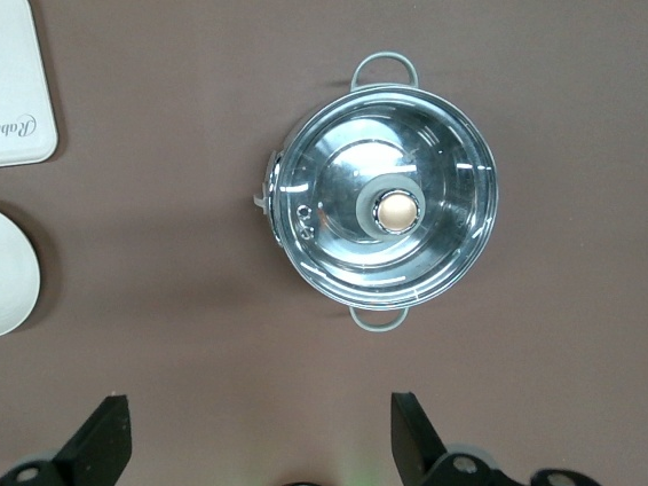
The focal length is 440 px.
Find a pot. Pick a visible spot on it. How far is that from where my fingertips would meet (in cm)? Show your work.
Where the fingertips would meet: at (260, 401), depth ≈ 16.4 cm
Pot: at (377, 201), depth ≈ 43.2 cm
Forward = object depth - fingertip depth = 43.2 - 16.4 = 26.8 cm
Right of the fingertips ≈ 9.6 cm
Down from the fingertips ≈ -9.8 cm
Distance = sqrt(forward^2 + right^2 + down^2) = sqrt(26.8^2 + 9.6^2 + (-9.8)^2) = 30.1 cm
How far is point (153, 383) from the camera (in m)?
0.663
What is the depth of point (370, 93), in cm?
46.1
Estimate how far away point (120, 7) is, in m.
0.552
